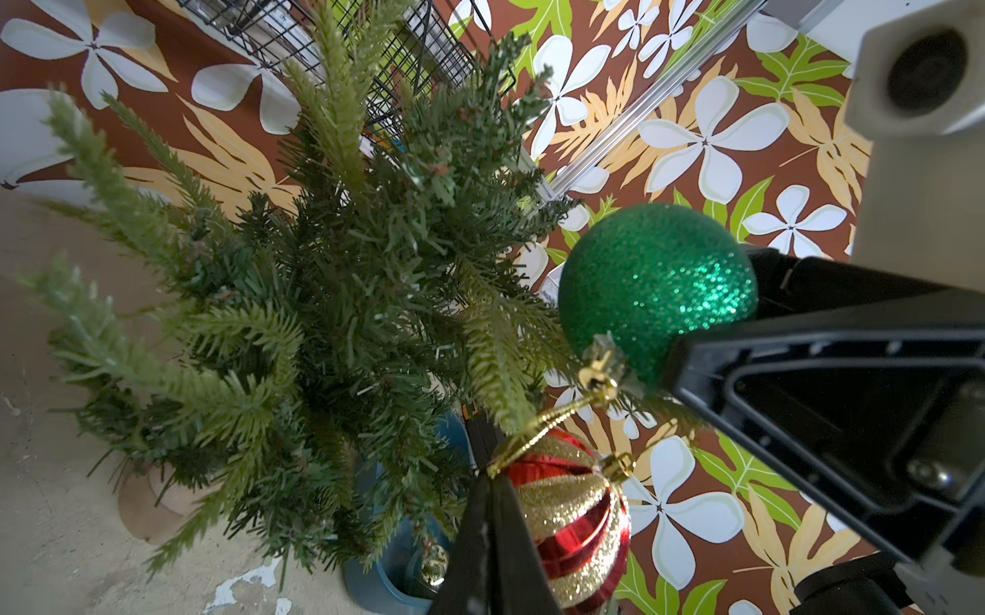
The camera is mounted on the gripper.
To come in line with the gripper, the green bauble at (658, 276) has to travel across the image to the left.
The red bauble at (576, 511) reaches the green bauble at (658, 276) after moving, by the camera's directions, 10 millimeters to the right, 83 millimeters up and 46 millimeters back.
